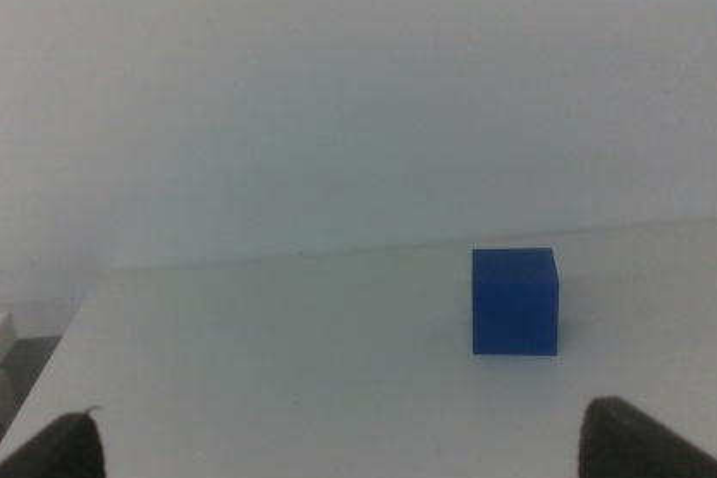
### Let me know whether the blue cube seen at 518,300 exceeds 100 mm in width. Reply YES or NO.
NO

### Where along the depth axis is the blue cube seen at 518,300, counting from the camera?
roughly 18.5 in

